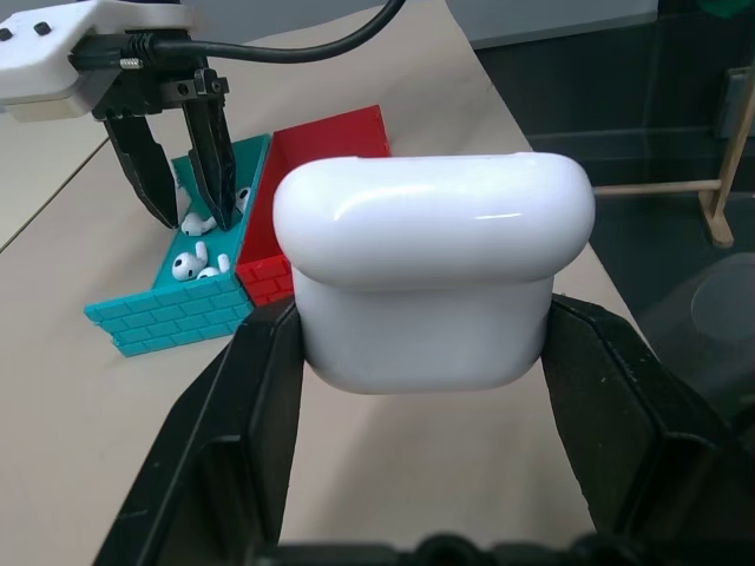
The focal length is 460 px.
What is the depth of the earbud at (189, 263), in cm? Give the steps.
Physical span ≈ 2.2 cm
Edges: (172, 275), (207, 252)
Span in the image = √((207 - 172)² + (275 - 252)²) = 42 px
Depth = focal length × physical span / span in the image = 460 × 2.2 / 42 = 24.1 cm
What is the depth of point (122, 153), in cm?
24.5
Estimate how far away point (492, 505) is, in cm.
12.6
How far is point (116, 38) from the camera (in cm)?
18.2
